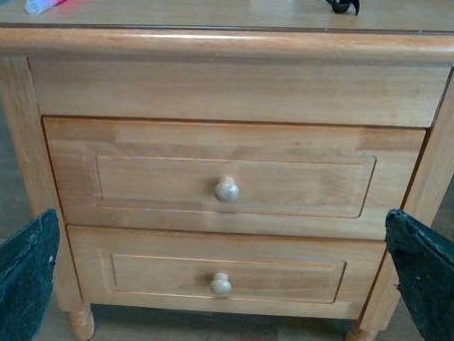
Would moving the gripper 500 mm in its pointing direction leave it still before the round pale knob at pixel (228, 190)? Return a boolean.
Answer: false
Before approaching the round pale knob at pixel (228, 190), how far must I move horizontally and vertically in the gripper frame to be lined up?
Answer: right: 3.6 cm and down: 18.0 cm
